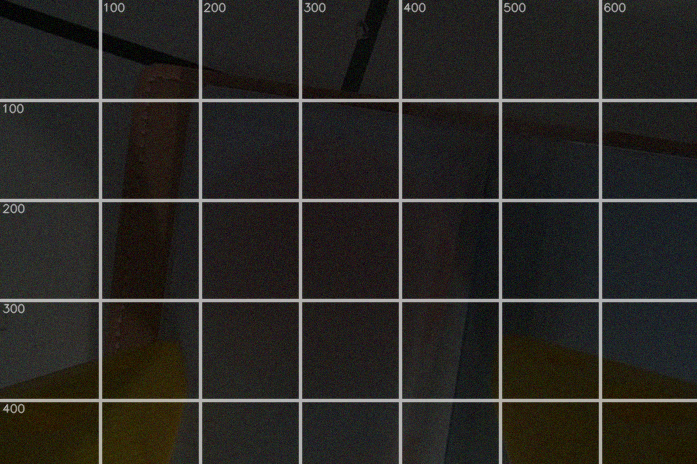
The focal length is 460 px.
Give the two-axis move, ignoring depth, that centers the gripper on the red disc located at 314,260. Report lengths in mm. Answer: Correction is 4mm to the left and 18mm up.
